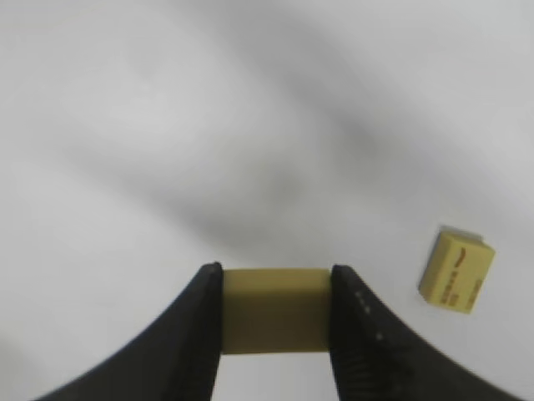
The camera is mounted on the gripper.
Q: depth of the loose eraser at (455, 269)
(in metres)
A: 0.180 m
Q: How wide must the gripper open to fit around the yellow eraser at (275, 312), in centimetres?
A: 2.8 cm
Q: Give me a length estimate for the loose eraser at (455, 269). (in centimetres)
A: 3.6 cm
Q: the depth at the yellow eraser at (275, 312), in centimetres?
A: 11.0 cm
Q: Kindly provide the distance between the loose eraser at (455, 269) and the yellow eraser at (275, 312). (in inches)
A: 4.2 in
